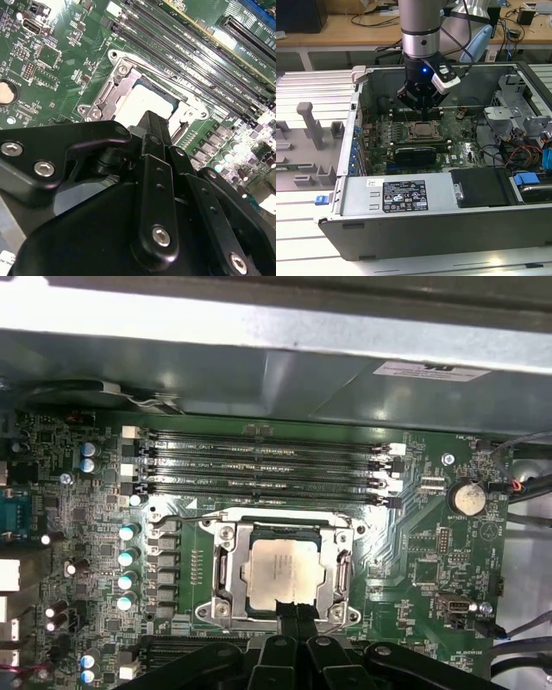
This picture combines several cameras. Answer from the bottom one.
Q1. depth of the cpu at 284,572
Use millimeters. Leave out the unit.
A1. 204

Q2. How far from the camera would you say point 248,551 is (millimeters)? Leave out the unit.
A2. 202

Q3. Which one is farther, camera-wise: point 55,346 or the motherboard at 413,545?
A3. motherboard at 413,545

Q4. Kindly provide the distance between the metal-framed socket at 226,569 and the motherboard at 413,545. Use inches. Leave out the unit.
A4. 4.7

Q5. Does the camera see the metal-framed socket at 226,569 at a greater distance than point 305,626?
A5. Yes.

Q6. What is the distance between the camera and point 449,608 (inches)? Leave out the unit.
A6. 8.2

